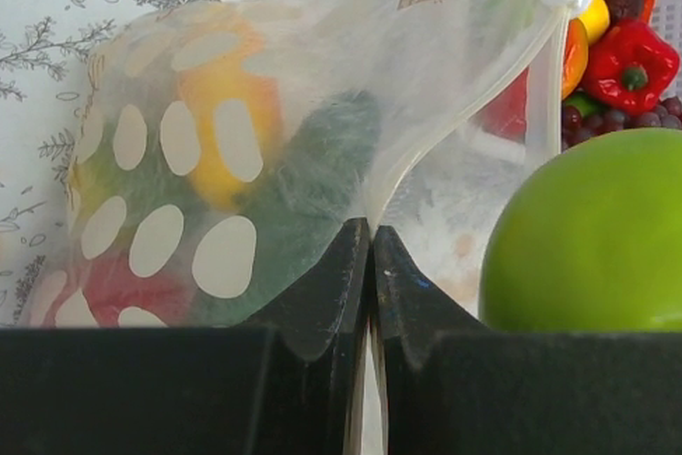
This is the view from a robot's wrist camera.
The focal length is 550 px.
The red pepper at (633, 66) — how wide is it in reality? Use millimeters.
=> 68
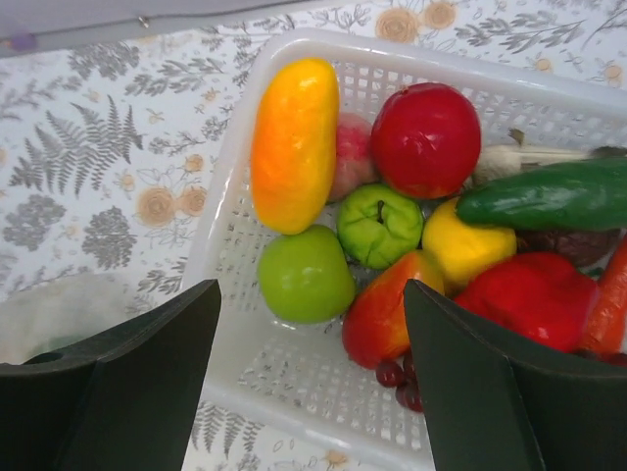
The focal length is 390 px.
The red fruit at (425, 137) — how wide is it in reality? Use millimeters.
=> 70
